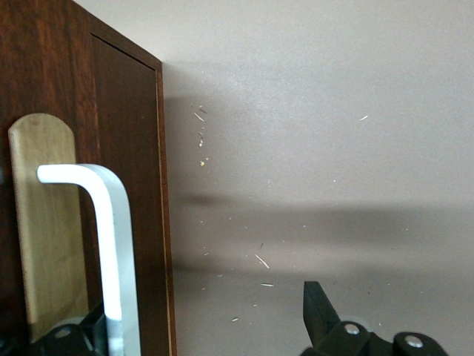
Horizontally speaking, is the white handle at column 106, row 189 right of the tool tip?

no

